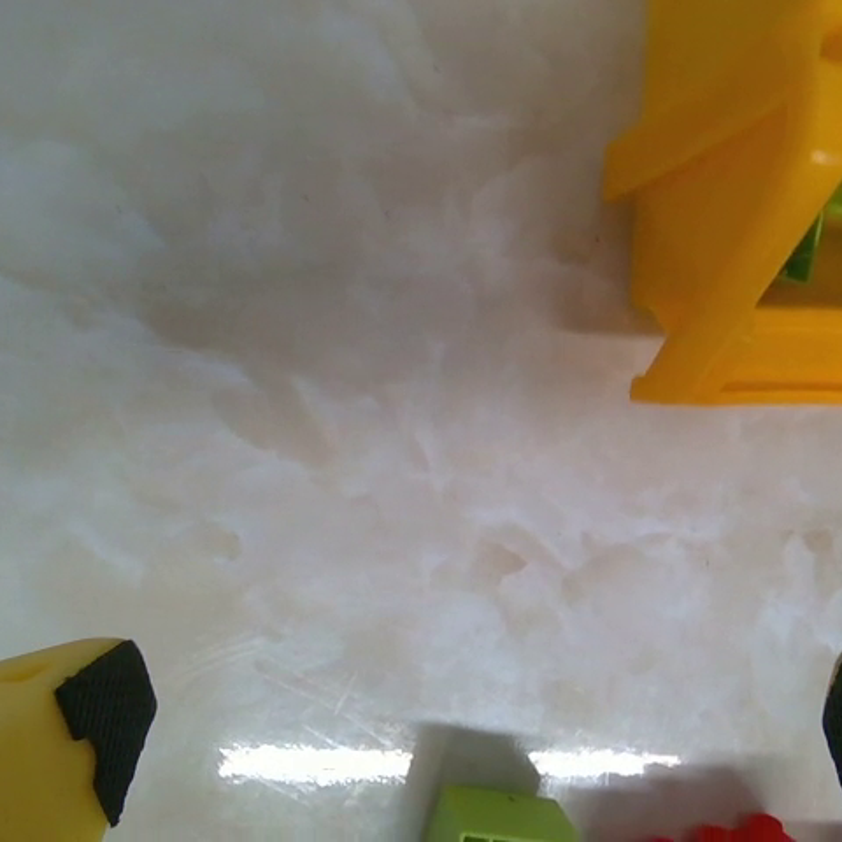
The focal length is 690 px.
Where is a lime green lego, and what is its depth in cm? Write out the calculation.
Location: (469, 814)
Edge pixels: (434, 813), (563, 813)
Apparent size = 563 - 434 = 129 px
Real size: about 3.3 cm
Distance from the camera = focal length * real size / apparent size = 690 * 3.3 / 129 = 17.7 cm
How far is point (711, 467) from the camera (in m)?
0.19
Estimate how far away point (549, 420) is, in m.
0.18
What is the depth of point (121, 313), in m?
0.15
